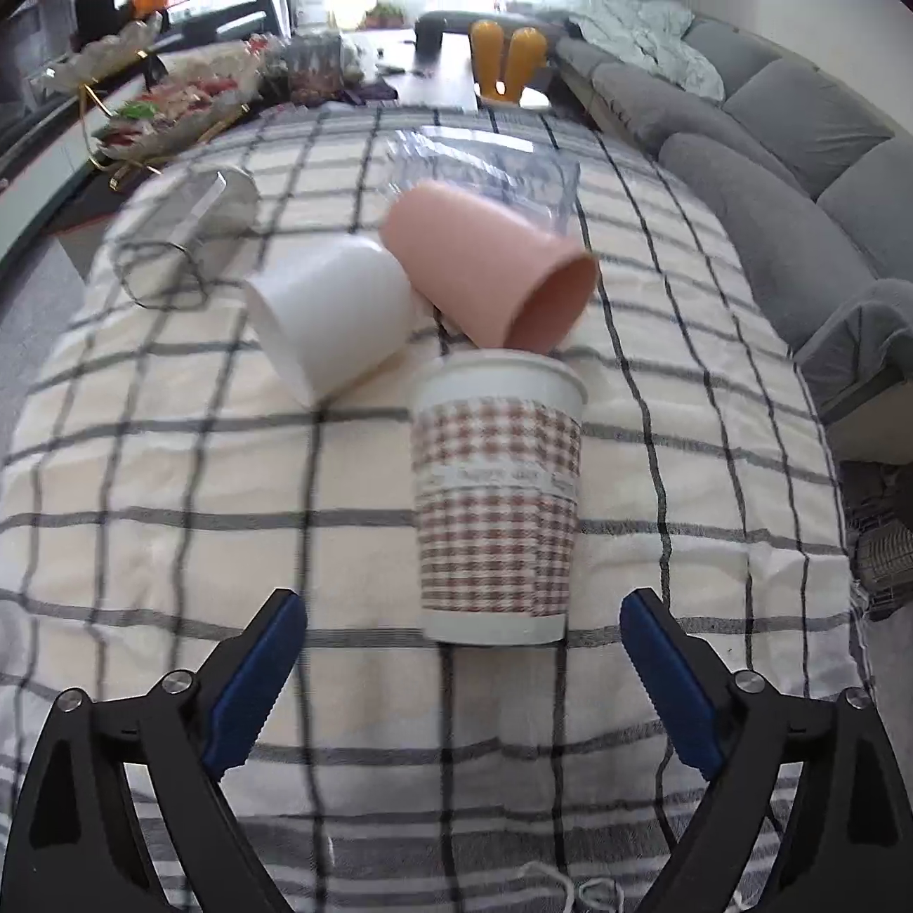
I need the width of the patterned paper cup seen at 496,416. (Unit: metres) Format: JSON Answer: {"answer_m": 0.055}
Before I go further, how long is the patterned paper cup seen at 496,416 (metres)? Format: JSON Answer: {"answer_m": 0.095}
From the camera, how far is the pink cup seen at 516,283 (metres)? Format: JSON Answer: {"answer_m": 0.168}
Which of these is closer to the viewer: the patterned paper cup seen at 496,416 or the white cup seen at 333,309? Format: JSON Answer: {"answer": "patterned paper cup"}
